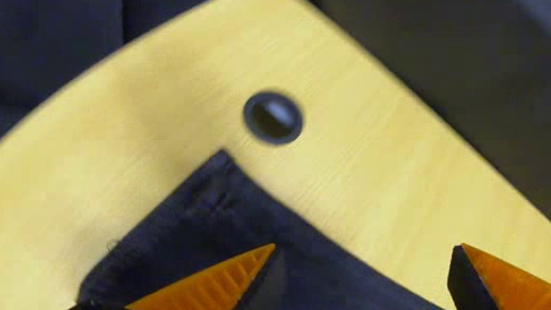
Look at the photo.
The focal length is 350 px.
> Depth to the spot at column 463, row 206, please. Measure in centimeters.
30.2 centimeters
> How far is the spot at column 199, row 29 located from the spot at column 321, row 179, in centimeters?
18.3 centimeters
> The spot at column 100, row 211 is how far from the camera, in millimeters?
207 millimeters
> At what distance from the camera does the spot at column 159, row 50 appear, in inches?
10.4 inches
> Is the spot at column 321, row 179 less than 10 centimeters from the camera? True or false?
false
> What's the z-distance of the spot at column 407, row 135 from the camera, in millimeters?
314 millimeters
